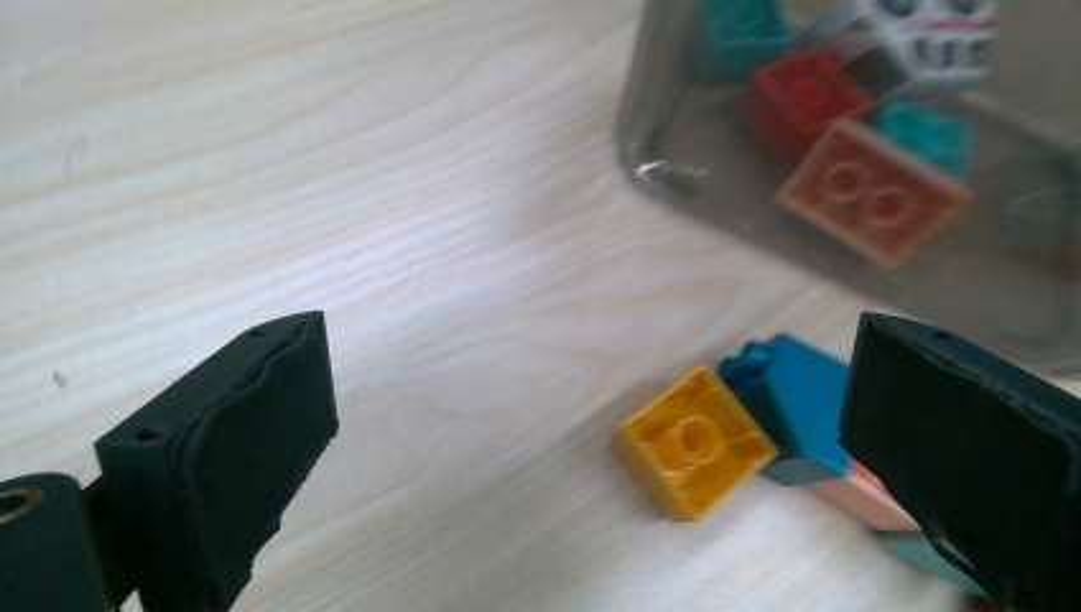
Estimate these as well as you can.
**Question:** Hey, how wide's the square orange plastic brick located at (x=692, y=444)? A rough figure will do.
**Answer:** 4cm

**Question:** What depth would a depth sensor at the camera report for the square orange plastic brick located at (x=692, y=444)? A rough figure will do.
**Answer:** 16cm

